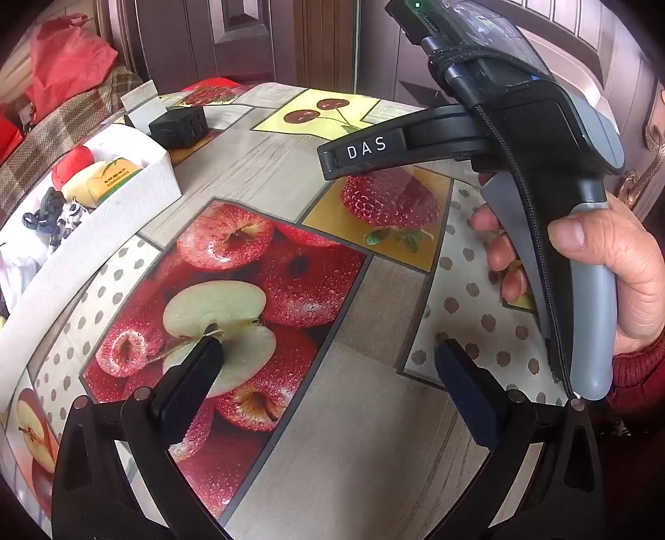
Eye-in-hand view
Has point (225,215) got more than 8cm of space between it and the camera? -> Yes
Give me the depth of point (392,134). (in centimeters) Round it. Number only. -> 9
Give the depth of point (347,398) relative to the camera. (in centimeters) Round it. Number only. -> 10
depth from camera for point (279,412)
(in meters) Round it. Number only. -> 0.09
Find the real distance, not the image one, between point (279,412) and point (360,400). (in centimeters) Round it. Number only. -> 3
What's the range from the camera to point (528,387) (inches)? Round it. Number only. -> 4
